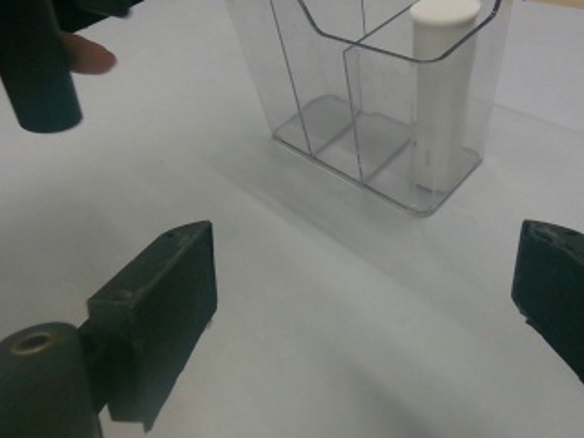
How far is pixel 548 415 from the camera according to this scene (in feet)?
0.424

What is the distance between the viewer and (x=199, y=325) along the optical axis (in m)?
0.088

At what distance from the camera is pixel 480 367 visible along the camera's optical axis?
14.5 centimetres

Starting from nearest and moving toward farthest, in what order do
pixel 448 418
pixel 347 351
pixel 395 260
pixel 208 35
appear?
pixel 448 418 < pixel 347 351 < pixel 395 260 < pixel 208 35

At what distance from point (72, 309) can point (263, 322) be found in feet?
0.342

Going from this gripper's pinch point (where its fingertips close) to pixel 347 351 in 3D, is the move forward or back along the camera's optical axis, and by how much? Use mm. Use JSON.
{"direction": "forward", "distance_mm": 52}

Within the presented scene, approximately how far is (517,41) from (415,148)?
0.194m

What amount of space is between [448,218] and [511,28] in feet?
0.675

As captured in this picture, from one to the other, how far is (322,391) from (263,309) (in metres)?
0.047

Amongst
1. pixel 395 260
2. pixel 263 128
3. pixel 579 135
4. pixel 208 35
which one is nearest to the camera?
pixel 395 260

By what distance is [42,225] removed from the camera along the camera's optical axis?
10.41 inches

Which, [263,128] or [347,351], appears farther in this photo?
[263,128]

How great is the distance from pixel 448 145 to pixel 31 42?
0.563 ft

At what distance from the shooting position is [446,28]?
14.7 cm

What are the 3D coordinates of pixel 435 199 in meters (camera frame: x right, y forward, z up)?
(0.070, 0.188, 0.009)

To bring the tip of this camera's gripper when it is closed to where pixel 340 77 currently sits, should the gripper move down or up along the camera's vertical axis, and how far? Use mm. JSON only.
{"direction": "up", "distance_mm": 69}

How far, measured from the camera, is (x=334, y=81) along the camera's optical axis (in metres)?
0.179

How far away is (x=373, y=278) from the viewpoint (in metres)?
0.182

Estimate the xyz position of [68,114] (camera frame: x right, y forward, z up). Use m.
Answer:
(-0.096, 0.180, 0.045)

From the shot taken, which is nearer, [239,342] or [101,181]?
[239,342]

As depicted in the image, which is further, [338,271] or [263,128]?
[263,128]

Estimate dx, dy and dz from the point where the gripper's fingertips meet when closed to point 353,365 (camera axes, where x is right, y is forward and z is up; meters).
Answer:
(0.006, 0.047, -0.053)

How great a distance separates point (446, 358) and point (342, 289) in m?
0.054

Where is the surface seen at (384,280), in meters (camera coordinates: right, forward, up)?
(0.043, 0.180, -0.028)

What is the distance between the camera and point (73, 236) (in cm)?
25.1

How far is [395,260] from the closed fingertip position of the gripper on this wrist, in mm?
81

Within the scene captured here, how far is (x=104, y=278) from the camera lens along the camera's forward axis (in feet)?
0.729
